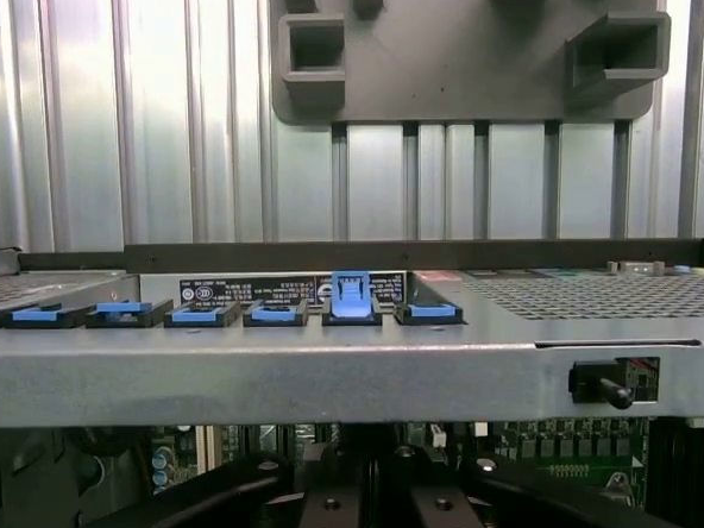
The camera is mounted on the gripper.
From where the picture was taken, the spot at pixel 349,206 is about 10.3 in away.
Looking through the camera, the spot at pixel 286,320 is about 4.7 in away.
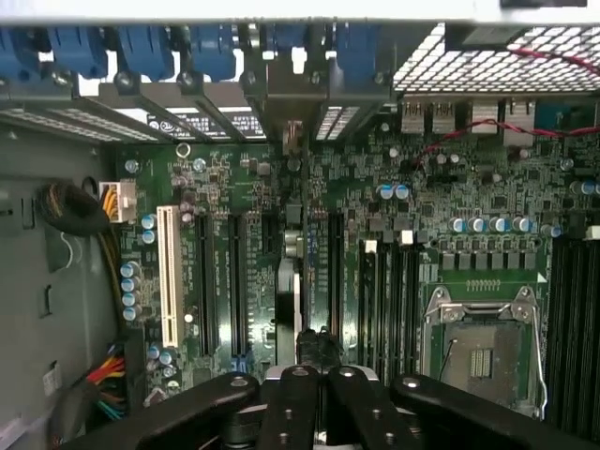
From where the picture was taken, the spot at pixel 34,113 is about 5.4 in away.
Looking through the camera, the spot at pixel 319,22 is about 3.1 in away.
